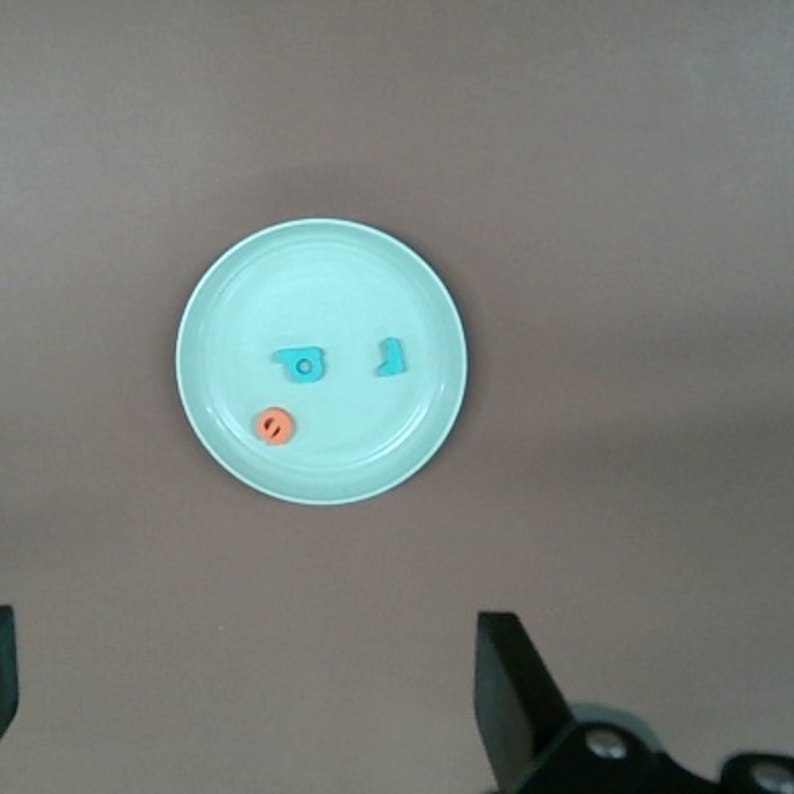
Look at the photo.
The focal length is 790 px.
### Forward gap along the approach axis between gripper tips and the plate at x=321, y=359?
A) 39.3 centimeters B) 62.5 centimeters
A

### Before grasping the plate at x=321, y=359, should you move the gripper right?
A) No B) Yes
B

